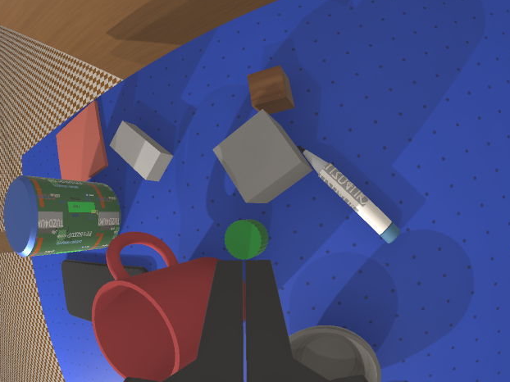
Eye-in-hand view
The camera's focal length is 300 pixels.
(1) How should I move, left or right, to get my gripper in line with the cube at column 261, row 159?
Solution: right
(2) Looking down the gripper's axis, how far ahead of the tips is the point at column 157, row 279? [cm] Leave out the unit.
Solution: 6.5
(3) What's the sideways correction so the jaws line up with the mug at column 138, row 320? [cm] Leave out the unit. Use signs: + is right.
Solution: -8.4
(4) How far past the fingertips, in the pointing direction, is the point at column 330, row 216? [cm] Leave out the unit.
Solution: 12.1
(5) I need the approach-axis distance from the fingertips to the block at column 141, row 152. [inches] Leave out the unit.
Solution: 7.4
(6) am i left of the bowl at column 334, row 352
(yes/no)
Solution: Yes.
